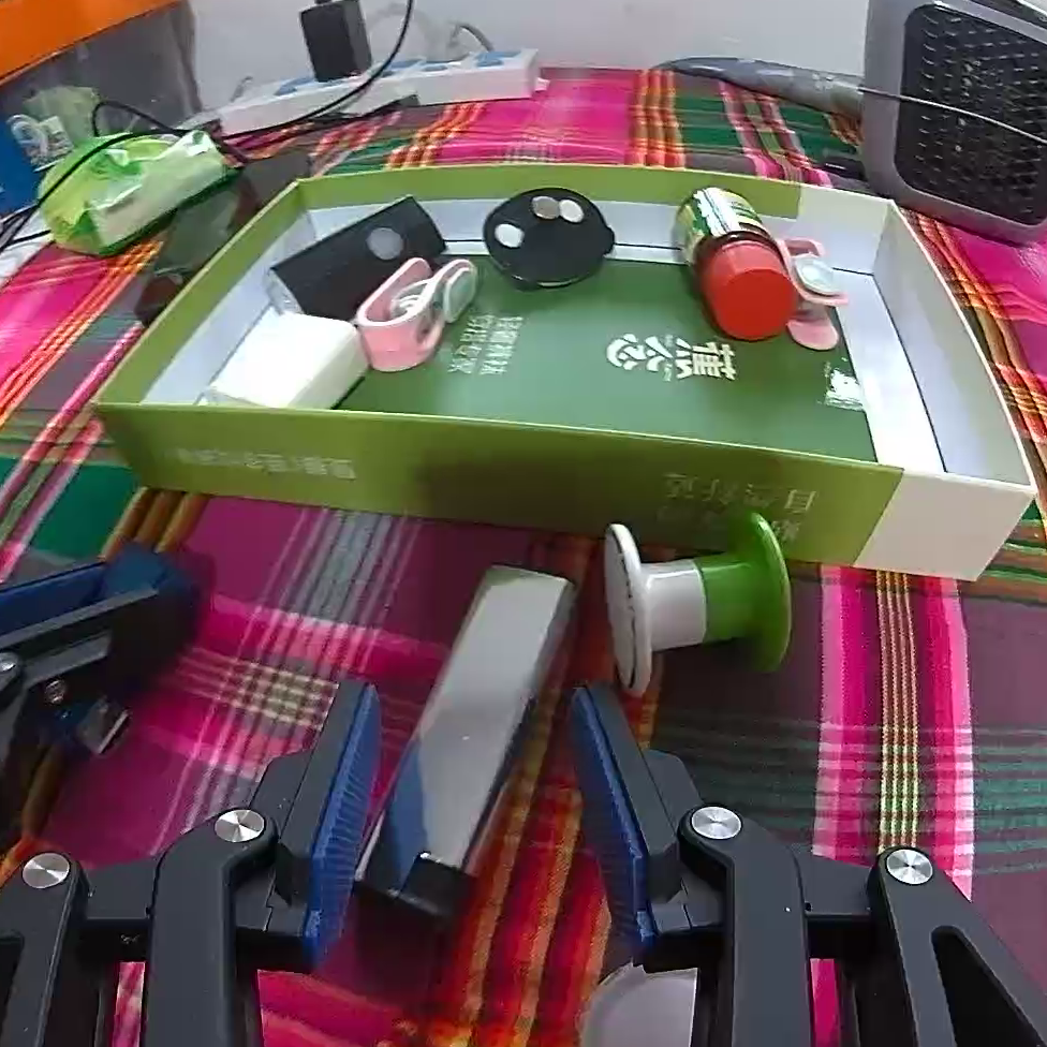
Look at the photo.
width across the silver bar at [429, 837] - 19 millimeters
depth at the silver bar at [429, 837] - 109 millimeters
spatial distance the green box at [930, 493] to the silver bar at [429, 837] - 120 millimeters
